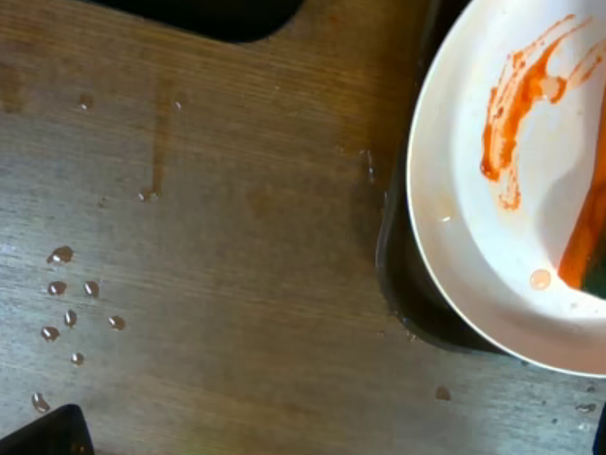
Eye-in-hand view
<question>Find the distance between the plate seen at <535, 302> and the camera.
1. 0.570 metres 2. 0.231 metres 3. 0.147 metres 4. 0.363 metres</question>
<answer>2</answer>
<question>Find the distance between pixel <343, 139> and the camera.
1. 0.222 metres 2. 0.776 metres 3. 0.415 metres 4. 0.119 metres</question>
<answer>1</answer>
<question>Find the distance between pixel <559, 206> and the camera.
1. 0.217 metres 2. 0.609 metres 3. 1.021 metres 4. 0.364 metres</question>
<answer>1</answer>
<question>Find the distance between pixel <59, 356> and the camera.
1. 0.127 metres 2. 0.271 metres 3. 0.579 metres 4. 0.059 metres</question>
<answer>2</answer>
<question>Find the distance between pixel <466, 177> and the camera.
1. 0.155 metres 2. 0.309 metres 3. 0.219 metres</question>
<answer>3</answer>
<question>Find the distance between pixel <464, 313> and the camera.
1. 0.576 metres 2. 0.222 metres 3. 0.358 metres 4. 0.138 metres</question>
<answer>2</answer>
